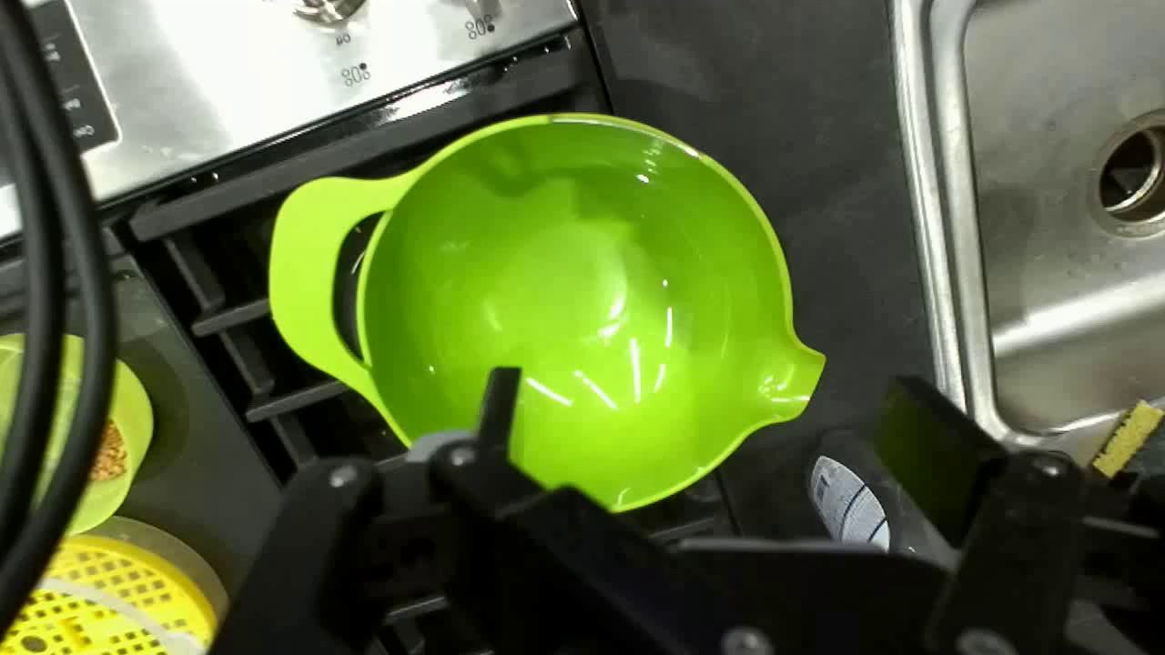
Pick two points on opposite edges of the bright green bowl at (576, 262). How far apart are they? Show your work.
True size ≈ 19.4 cm
Edge pixels: (348, 384), (779, 248)
Size in the image = √((779 − 348)² + (384 − 248)²) = 452 px
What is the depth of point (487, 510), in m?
0.098
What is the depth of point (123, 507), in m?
0.424
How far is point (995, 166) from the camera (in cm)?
56.1
